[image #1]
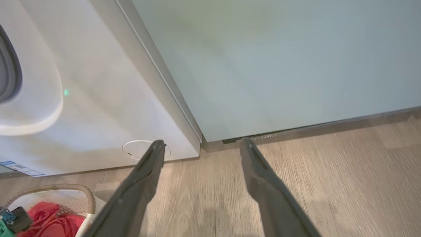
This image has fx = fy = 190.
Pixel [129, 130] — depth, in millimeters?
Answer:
Around 355mm.
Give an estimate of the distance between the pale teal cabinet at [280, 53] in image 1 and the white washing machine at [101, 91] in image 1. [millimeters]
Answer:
Around 257mm.
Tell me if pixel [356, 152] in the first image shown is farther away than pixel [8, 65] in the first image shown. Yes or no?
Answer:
Yes.
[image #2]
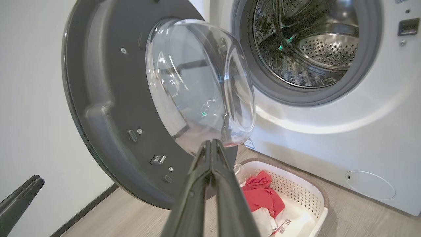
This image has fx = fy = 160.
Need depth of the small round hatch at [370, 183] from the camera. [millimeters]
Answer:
Around 407mm.
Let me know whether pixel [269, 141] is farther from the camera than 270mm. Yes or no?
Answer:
Yes.
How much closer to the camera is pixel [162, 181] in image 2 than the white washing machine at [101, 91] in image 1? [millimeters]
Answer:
76mm.
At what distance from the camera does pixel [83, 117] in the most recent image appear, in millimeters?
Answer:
Around 155mm.
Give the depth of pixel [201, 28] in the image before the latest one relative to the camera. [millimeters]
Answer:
Around 204mm.
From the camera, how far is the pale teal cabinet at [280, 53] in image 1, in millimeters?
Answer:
Around 237mm.
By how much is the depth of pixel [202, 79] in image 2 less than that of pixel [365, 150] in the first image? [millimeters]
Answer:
167mm.
